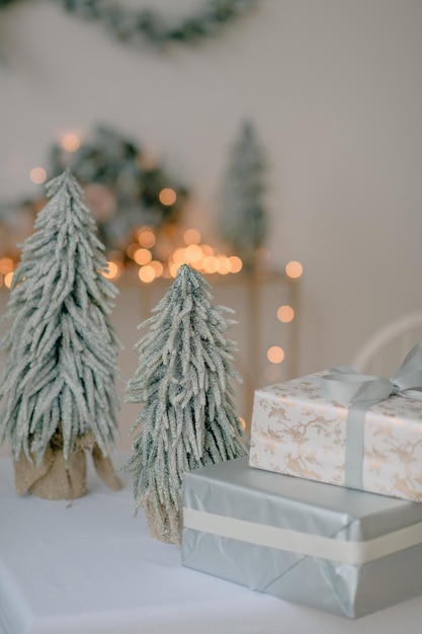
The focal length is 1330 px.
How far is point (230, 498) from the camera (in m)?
1.333
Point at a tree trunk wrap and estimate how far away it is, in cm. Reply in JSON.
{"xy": [62, 472], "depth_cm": 160.0}
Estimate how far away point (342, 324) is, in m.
3.394
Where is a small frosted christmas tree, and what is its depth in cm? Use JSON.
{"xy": [182, 400], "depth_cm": 142.3}
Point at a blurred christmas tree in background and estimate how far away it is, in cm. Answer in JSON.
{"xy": [244, 199], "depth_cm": 317.4}
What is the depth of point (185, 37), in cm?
308.9
